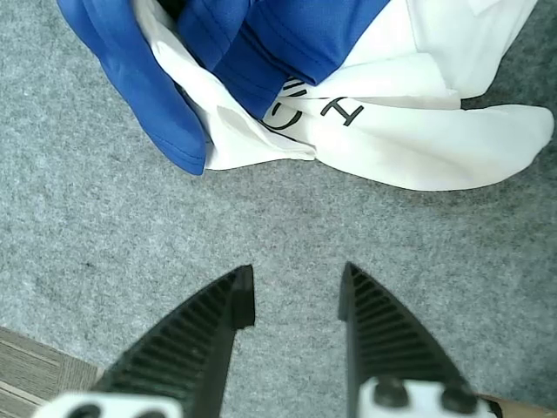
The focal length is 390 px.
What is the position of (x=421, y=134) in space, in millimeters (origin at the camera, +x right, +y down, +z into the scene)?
(71, -37, 193)

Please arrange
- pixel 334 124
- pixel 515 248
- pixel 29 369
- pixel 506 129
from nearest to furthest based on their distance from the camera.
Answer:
pixel 506 129 → pixel 334 124 → pixel 515 248 → pixel 29 369

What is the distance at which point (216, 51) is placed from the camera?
7.06 inches

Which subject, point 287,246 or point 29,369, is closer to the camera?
point 287,246

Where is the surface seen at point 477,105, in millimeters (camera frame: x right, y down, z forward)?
(113, -59, 222)

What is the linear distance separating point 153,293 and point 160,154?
9.9 cm

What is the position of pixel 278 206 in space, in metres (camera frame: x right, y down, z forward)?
(0.001, -0.002, 0.253)

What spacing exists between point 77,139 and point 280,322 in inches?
7.36

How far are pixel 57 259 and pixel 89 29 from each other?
0.568ft

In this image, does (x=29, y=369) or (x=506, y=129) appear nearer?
(x=506, y=129)

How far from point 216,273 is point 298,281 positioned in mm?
57

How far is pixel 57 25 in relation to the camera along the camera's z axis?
0.848 ft

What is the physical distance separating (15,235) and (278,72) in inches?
9.05

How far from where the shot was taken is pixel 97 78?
260mm

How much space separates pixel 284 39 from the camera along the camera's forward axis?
0.21 metres

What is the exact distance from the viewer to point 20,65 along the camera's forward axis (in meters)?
0.27

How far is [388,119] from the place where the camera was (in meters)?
0.20

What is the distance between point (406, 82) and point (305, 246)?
4.50 inches

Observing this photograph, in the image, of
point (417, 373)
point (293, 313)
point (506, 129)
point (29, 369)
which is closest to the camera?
point (417, 373)

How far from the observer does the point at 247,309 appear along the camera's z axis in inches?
4.69

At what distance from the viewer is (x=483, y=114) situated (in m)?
0.19

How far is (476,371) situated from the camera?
246mm
